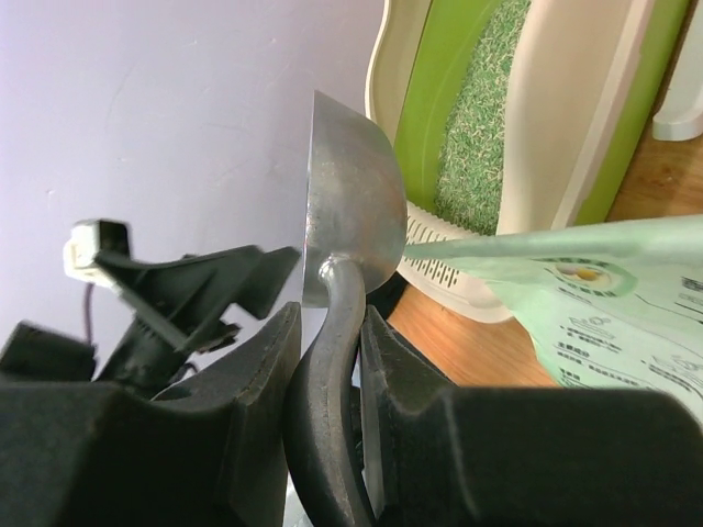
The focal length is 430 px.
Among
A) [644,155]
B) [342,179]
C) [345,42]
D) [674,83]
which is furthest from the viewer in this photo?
[345,42]

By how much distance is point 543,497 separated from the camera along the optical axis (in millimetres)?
29

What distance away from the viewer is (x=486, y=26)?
499mm

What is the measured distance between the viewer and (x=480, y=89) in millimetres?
484

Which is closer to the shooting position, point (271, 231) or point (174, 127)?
point (174, 127)

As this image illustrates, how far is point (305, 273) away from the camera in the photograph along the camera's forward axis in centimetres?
15.1

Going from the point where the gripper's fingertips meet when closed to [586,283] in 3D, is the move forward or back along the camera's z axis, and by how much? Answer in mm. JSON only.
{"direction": "forward", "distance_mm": 54}

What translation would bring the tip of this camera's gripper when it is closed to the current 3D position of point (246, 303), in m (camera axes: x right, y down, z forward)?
(-0.090, 0.021, 0.257)

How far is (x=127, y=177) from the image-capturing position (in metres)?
0.605

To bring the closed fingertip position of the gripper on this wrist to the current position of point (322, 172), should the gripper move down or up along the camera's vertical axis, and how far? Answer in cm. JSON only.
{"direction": "up", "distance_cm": 5.0}

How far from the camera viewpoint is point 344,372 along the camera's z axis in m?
0.109

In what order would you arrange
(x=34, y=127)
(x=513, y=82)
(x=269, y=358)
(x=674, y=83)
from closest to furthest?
(x=269, y=358) → (x=513, y=82) → (x=674, y=83) → (x=34, y=127)

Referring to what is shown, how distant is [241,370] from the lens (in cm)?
8.8

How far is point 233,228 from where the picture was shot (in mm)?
689

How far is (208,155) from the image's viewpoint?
63.7 centimetres

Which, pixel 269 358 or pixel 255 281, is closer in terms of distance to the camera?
pixel 269 358

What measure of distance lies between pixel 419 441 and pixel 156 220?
668 mm

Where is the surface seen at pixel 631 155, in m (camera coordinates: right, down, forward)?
(0.229, -0.085, 0.342)

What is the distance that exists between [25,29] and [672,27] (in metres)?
0.662

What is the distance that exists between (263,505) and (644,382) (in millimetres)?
234

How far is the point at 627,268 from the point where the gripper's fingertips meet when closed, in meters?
0.123

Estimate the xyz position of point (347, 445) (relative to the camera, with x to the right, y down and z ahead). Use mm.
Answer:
(0, 41, 95)

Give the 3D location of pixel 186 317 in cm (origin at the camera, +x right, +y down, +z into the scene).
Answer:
(-11.6, 4.1, 30.4)

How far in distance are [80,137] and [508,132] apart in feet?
1.792

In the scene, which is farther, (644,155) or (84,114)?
(84,114)

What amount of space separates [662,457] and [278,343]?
0.087 m

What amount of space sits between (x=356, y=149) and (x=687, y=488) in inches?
5.60
